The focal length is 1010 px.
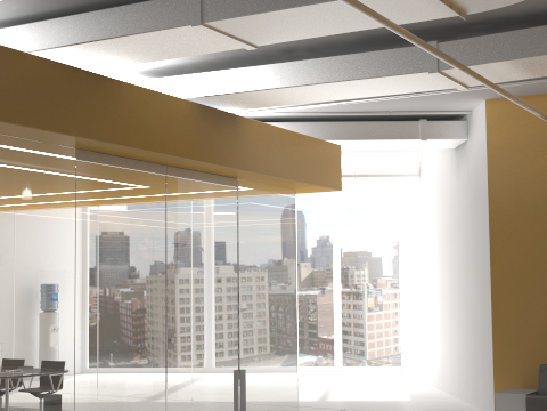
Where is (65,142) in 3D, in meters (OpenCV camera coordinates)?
(-2.13, -0.65, 10.24)

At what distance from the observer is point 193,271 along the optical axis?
12613mm

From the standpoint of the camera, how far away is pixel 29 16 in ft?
32.8

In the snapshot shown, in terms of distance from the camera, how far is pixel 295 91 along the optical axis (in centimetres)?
1163

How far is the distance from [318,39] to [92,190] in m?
2.97

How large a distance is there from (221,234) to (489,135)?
14.1ft

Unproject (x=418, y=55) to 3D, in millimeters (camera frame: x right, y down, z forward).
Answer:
(1515, -1569, 10670)

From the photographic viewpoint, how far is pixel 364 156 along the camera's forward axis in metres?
20.8

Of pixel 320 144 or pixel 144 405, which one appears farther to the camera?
pixel 320 144

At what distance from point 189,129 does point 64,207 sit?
1.99 meters

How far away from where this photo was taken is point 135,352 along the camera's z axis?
11.5m

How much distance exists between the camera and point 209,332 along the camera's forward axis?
42.2ft

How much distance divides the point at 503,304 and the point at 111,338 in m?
6.08

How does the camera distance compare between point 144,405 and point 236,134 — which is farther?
point 236,134

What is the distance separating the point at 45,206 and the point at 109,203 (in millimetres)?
1105

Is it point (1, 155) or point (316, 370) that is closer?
point (1, 155)

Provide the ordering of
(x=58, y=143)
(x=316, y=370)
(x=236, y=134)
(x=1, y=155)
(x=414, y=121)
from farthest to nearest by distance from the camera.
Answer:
(x=316, y=370), (x=414, y=121), (x=236, y=134), (x=58, y=143), (x=1, y=155)

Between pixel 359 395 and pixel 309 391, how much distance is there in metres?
1.16

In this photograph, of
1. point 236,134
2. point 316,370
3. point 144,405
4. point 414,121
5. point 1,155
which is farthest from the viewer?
point 316,370

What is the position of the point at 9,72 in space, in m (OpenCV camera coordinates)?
(-2.41, -1.21, 9.12)

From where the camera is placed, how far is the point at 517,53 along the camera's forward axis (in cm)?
1018

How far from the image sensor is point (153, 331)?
464 inches

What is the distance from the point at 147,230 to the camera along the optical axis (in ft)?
38.7
